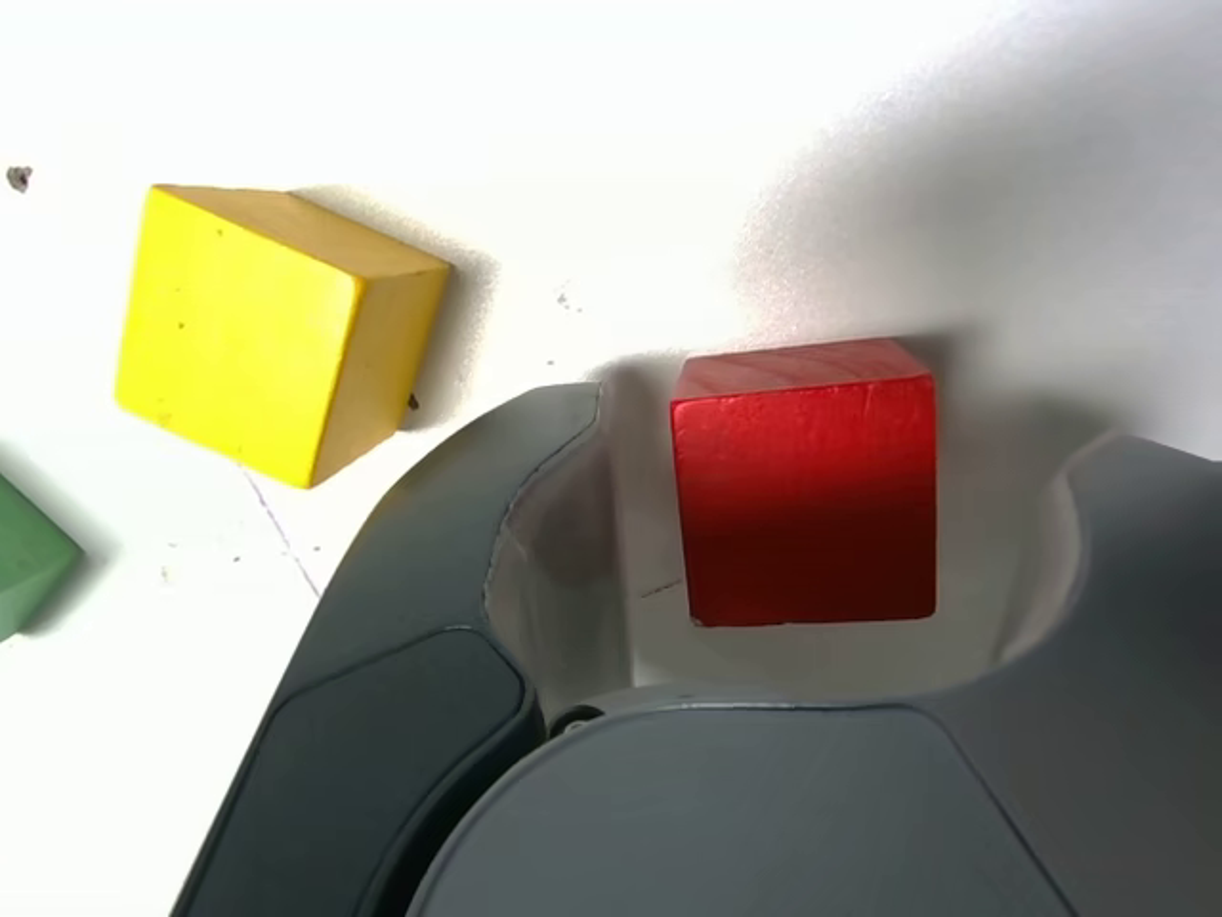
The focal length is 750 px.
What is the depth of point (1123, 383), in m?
0.14
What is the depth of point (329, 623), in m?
0.08
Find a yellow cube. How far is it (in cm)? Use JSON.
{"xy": [268, 329], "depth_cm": 12.3}
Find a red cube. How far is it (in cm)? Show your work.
Pixel: (806, 484)
Endpoints: (676, 490), (935, 477)
Span in pixels = sqrt((935 - 676)**2 + (490 - 477)**2) = 259 px
Physical span ~ 3.9 cm
Distance from the camera = focal length * physical span / span in pixels = 750 * 3.9 / 259 = 11.3 cm
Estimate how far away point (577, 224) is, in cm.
14.9
